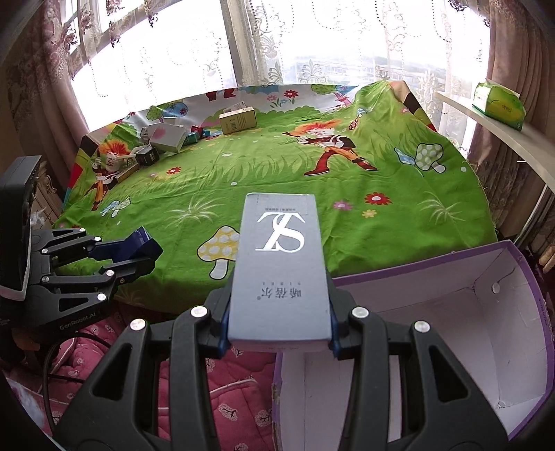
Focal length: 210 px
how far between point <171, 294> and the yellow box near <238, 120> Estimated: 0.469 meters.
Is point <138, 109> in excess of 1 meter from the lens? nope
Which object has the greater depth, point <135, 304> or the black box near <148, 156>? Farther: the black box near <148, 156>
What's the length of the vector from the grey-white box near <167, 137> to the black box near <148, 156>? I get 0.071 meters.
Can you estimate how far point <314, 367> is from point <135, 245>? Roughly 0.239 meters.
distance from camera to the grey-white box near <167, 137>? I'd estimate 0.479 meters.
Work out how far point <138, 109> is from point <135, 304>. Around 0.772 meters, point to point.
